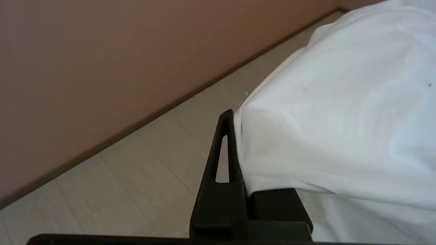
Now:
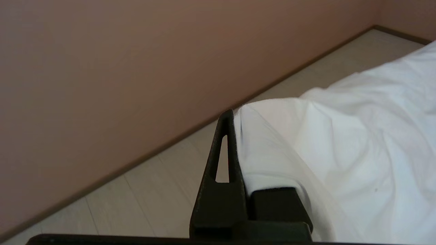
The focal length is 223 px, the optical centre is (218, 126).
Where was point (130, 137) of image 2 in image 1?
[106, 109]
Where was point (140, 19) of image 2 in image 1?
out of view
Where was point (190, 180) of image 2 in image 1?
[173, 154]
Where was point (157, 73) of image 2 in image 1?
[135, 36]
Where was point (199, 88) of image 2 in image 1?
[178, 58]
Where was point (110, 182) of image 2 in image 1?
[84, 162]
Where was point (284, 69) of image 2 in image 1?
[260, 45]
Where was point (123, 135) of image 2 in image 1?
[98, 106]
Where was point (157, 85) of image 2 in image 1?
[134, 50]
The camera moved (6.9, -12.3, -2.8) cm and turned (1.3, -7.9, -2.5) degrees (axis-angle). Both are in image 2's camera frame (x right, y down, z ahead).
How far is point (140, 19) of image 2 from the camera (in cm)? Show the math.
Same point in image 1: out of view, so can't triangulate
Estimated depth: about 78.2 cm
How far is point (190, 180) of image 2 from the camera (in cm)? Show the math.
Same point in image 1: (173, 154)
Lens distortion: small
Without the rotation = (173, 154) rotated by (-1.3, 7.9, 2.5) degrees = (203, 157)
Disparity in y = 157 - 180 = -23 px
Pixels from centre = 157 - 126 = 31 px
Depth = (focal length * move down - pixels from centre * move ahead) / disparity = (223 * (-12.3) - 31 * (-2.8)) / (-23) = (-2742.9 - (-86.8)) / (-23) = -2656.1 / (-23) = 115.5 cm
